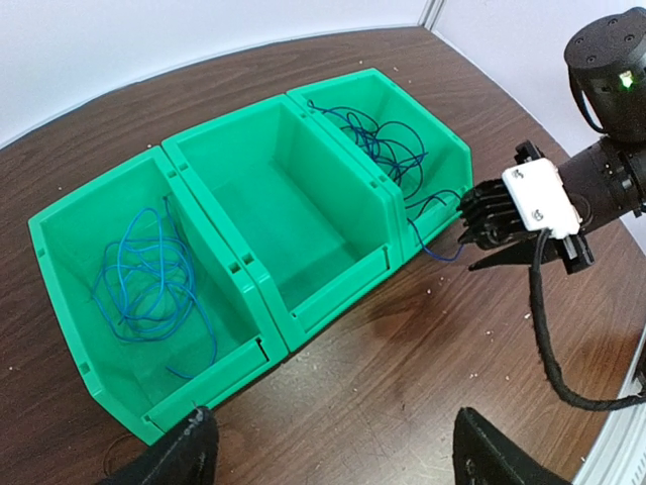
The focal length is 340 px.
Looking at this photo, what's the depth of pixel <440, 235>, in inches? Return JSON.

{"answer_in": 13.6}

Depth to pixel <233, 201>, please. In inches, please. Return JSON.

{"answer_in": 12.2}

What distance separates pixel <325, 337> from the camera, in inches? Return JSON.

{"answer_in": 10.7}

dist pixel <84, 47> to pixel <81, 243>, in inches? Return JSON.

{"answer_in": 11.2}

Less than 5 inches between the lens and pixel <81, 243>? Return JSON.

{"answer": false}

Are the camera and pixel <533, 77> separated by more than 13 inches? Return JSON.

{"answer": true}

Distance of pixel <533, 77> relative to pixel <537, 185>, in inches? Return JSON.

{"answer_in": 21.9}

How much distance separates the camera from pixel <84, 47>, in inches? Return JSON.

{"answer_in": 11.7}

